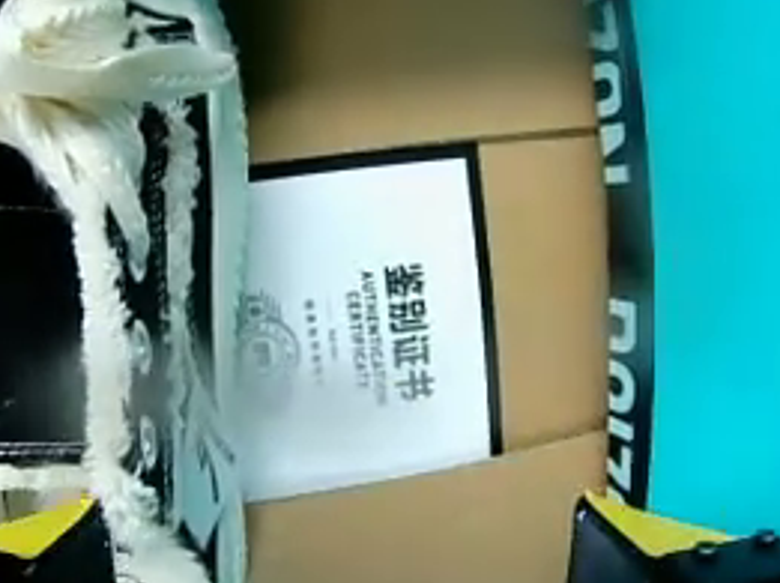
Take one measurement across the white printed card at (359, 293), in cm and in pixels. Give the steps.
Actual size ~ 11.4 cm
Edge pixels: (350, 156), (372, 478)
Size in pixels = sqrt((372 - 350)**2 + (478 - 156)**2) = 323 px
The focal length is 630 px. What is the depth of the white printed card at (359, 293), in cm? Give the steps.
Distance = focal length * actual size / size in pixels = 630 * 11.4 / 323 = 22.2 cm
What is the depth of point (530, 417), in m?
0.226
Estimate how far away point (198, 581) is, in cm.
16.9
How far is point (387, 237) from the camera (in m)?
0.212
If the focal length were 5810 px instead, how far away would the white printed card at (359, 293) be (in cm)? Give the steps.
Distance = focal length * actual size / size in pixels = 5810 * 11.4 / 323 = 205.1 cm
